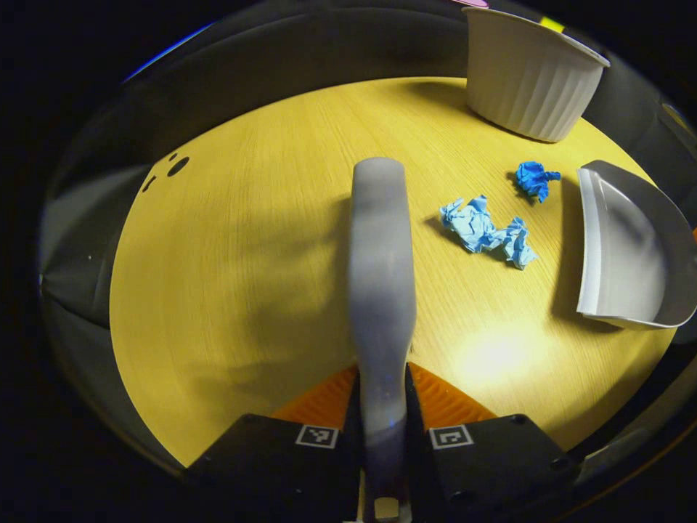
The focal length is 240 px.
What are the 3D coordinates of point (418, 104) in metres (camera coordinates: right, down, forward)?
(0.096, -0.278, 0.271)

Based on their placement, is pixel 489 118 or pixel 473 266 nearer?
pixel 473 266

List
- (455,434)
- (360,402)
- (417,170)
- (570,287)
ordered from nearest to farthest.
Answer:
(455,434)
(360,402)
(570,287)
(417,170)

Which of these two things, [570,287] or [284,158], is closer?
[570,287]

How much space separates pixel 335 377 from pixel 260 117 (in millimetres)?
450

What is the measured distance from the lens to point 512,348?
0.422ft

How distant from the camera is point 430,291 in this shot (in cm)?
15.8

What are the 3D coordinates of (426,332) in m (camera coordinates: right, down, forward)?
(0.052, 0.056, 0.146)

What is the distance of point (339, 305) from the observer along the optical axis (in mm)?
165

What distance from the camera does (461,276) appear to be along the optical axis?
15.9cm

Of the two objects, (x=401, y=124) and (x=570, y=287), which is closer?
(x=570, y=287)

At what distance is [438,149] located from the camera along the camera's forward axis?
0.220 m

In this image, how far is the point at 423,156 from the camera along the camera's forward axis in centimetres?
21.7

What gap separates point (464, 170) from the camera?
202 millimetres

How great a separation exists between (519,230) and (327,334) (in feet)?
0.569

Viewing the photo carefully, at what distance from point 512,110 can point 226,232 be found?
0.381m

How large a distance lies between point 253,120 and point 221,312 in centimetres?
36.7

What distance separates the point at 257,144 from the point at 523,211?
1.141 feet

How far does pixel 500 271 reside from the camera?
15.5cm

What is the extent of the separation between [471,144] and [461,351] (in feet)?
0.852

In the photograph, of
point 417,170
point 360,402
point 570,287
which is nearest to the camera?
point 360,402

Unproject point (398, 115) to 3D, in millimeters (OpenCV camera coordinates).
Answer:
(60, -236, 262)

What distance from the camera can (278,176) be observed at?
0.237 metres
